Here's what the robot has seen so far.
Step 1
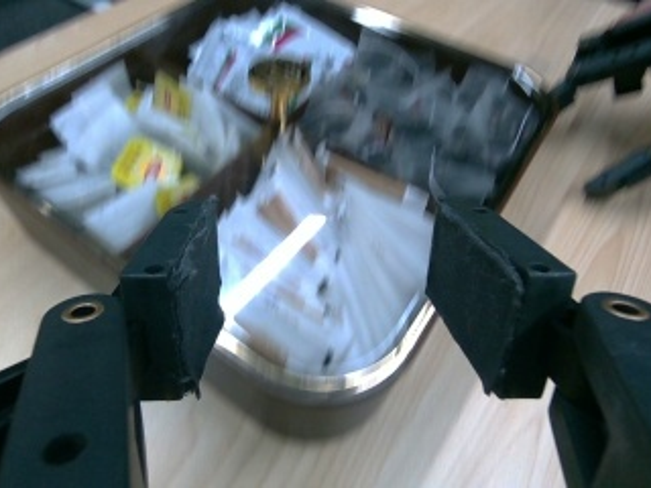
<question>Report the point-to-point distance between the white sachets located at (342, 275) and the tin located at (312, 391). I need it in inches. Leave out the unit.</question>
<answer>2.4</answer>
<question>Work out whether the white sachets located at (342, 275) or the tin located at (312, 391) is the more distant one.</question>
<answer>white sachets</answer>
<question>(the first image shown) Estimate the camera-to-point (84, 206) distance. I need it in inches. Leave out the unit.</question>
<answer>8.3</answer>
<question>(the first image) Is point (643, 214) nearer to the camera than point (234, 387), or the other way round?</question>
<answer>point (234, 387)</answer>
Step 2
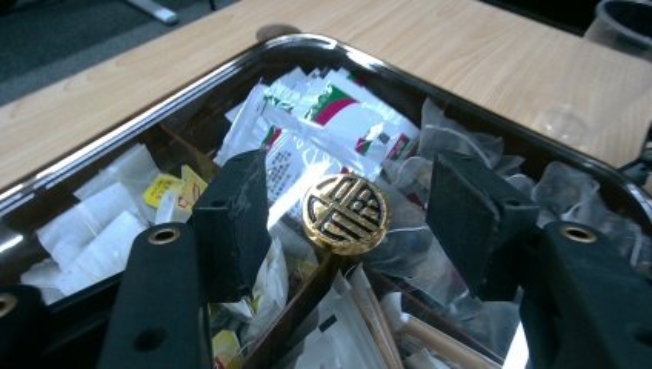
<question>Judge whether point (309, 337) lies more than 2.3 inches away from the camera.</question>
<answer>Yes</answer>
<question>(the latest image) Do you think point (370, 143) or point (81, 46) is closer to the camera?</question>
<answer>point (370, 143)</answer>
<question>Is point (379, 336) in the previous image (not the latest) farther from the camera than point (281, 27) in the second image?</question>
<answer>No</answer>
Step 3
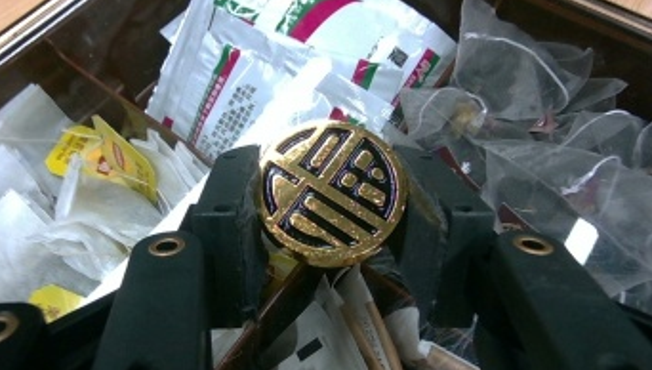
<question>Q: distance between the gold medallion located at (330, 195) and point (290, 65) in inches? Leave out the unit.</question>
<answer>3.1</answer>
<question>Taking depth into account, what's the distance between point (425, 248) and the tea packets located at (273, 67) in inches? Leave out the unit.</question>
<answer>3.9</answer>
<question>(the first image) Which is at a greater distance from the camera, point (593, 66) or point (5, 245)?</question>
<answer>point (593, 66)</answer>
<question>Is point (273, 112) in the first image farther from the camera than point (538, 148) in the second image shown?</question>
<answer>Yes</answer>
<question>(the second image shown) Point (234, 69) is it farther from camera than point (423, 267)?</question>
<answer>Yes</answer>
